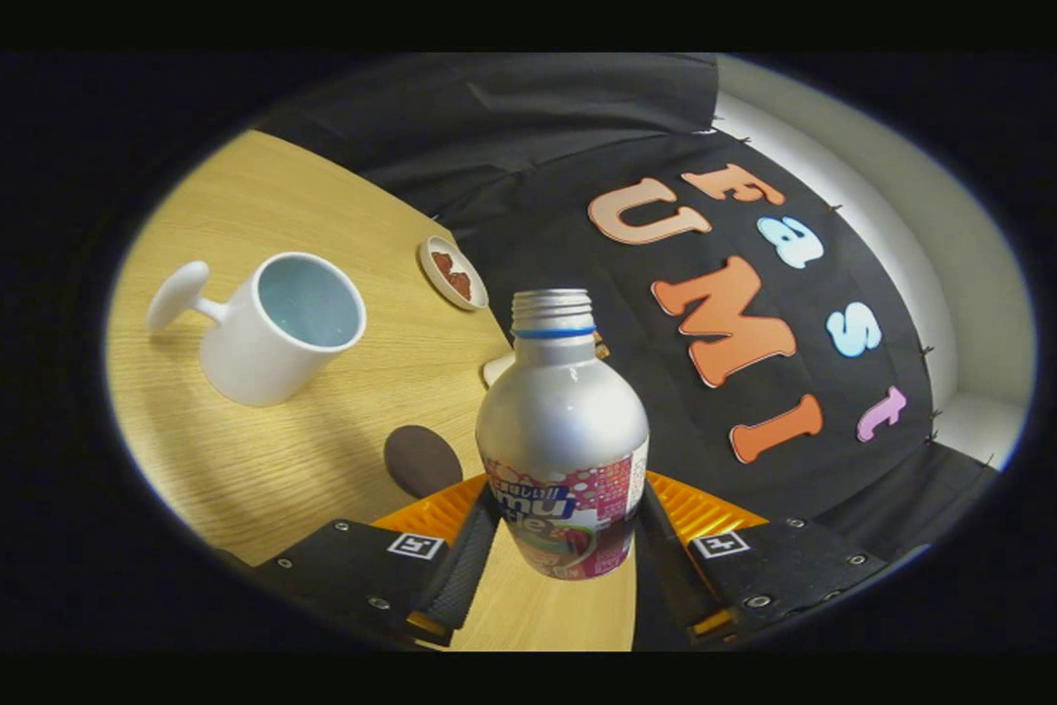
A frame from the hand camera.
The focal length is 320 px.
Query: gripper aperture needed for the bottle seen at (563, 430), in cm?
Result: The bottle seen at (563, 430): about 6.2 cm.
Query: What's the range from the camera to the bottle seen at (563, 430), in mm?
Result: I'd say 98 mm.
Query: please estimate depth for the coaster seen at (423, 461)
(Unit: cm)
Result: I'd estimate 27.0 cm.
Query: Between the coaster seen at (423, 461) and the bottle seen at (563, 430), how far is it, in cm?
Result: Estimated: 23.1 cm.
